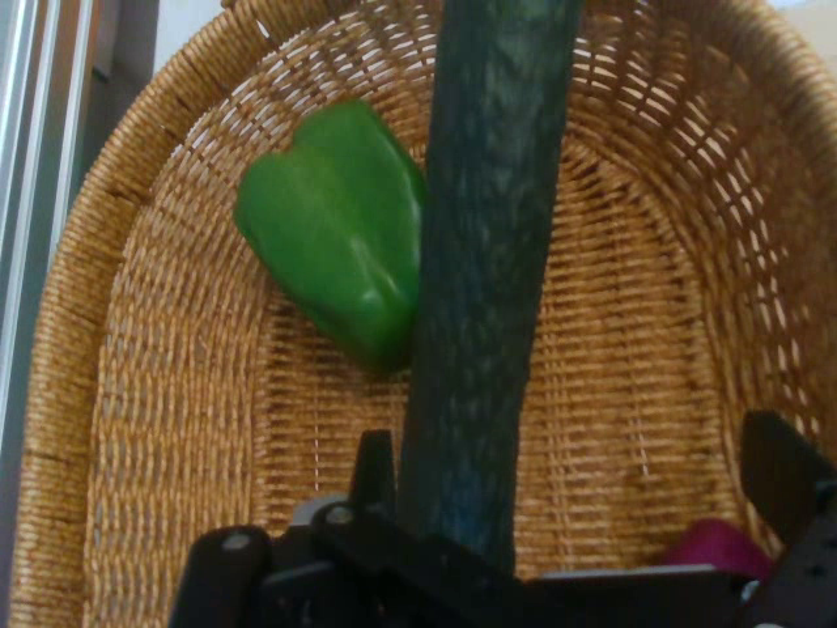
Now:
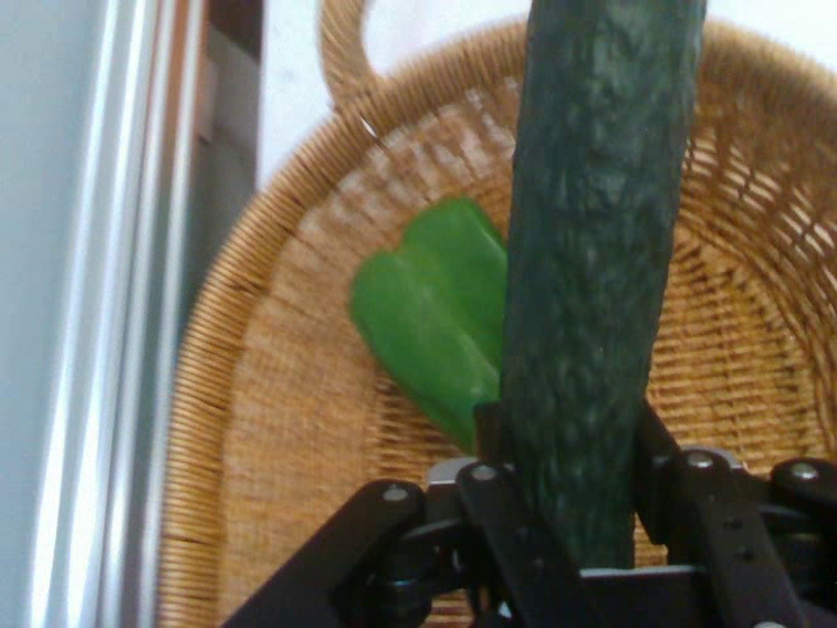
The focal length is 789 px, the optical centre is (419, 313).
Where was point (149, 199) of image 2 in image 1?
[33, 128]
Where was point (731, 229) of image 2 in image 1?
[627, 145]
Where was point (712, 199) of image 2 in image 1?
[610, 115]
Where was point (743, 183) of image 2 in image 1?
[640, 98]
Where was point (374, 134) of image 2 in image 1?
[268, 35]
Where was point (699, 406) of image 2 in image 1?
[590, 319]
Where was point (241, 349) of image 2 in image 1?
[119, 262]
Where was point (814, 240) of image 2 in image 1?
[706, 152]
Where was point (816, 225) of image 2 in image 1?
[709, 137]
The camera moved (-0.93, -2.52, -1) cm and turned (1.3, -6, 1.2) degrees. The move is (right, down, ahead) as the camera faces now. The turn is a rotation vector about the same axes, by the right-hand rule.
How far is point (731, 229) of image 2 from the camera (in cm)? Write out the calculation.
In image 1: (627, 145)
Lens distortion: small
With the camera's turn undone = (627, 145) rotated by (-1.3, 6, -1.2) degrees = (713, 153)
Disparity in y = 153 - 229 = -76 px
Pixels from centre = 153 - 313 = -160 px
Depth = (focal length × move down - pixels from centre × move ahead) / disparity = (789 × (-2.52) - (-160) × (-1)) / (-76) = (-1988.28 - 160) / (-76) = -2148.28 / (-76) = 28.3 cm
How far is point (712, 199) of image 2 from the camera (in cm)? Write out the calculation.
In image 1: (610, 115)
Lens distortion: small
With the camera's turn undone = (610, 115) rotated by (-1.3, 6, -1.2) degrees = (695, 123)
Disparity in y = 123 - 199 = -76 px
Pixels from centre = 123 - 313 = -190 px
Depth = (focal length × move down - pixels from centre × move ahead) / disparity = (789 × (-2.52) - (-190) × (-1)) / (-76) = (-1988.28 - 190) / (-76) = -2178.28 / (-76) = 28.7 cm
